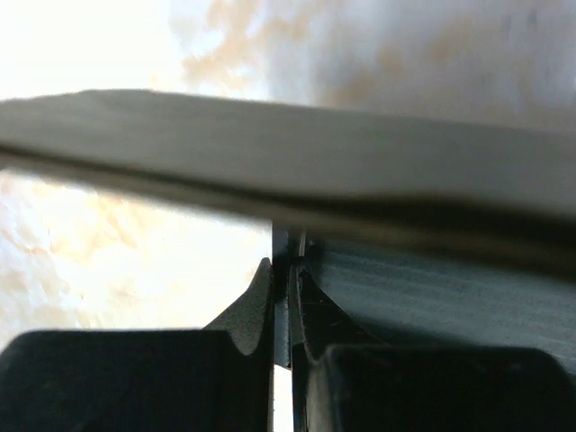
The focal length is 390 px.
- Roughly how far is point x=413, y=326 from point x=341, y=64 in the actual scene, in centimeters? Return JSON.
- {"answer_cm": 10.9}
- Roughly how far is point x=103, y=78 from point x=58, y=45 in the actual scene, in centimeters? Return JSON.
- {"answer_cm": 2.6}
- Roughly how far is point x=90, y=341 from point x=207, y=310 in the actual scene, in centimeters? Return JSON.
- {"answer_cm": 17.0}
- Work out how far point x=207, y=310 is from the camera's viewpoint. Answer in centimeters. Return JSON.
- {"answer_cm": 19.7}
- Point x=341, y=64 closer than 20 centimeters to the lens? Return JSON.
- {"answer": true}
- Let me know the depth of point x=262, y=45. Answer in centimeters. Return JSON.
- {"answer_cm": 14.2}
